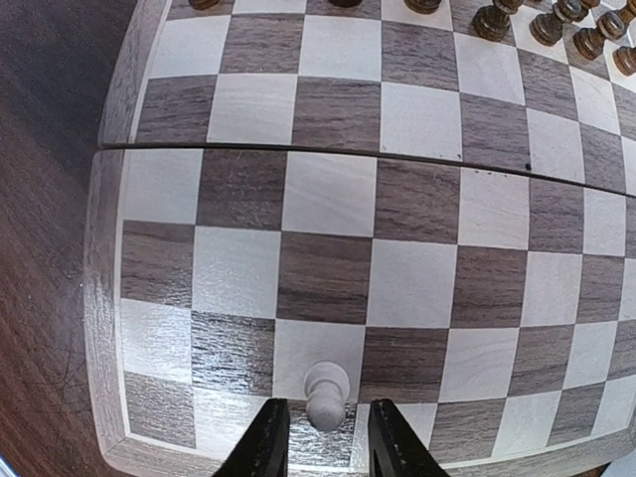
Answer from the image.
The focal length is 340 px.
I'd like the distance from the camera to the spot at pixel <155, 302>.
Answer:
Maybe 11.1cm.
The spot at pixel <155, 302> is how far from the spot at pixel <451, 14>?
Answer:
That's roughly 16.6cm.
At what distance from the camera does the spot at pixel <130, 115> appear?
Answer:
11.3cm.
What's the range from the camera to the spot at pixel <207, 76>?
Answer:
Estimated at 11.4cm.
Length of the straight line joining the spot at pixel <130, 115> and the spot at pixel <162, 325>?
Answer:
8.2cm or so.
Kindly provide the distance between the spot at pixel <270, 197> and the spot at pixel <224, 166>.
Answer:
Around 2.0cm, point to point.
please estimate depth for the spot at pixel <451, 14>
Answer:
Close to 11.5cm.
